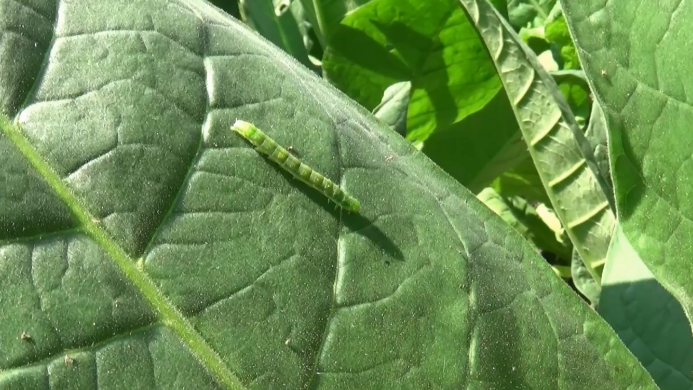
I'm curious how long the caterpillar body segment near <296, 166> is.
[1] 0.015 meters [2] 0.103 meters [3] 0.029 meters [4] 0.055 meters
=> [3] 0.029 meters
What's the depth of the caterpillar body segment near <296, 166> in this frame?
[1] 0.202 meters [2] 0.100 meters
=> [1] 0.202 meters
